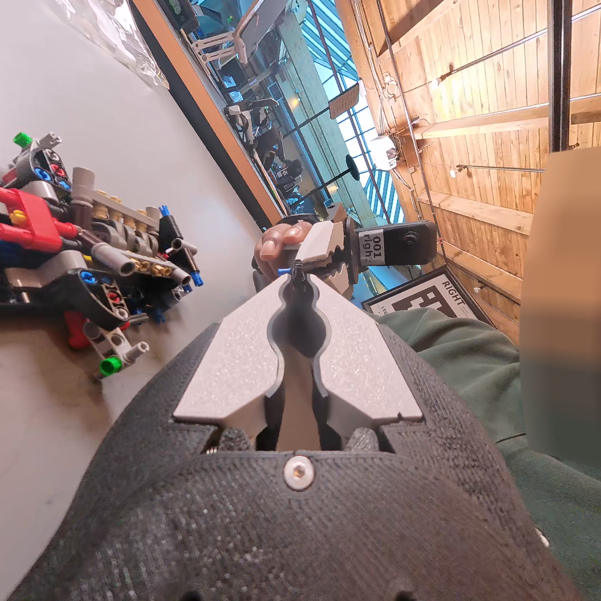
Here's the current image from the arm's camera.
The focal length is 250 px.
**Which is the more distant of the plastic bag at x=123, y=48 and the partly built lego assembly at x=107, y=257?**
The plastic bag

**Which is the more distant of the point at x=598, y=60 and the point at x=519, y=580?**
The point at x=598, y=60

**Which is the more distant of the point at x=177, y=249 and the point at x=472, y=358?**
The point at x=472, y=358

